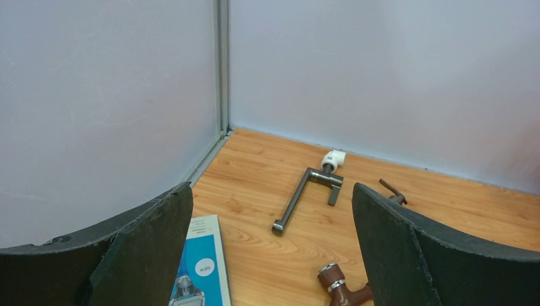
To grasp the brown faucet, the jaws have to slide right.
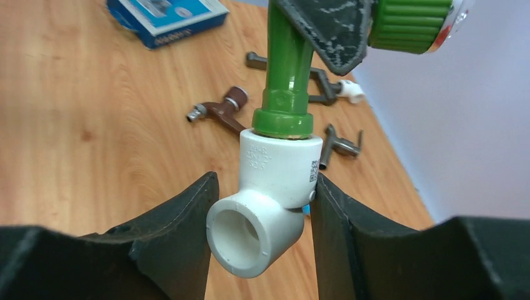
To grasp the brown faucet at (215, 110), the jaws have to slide left.
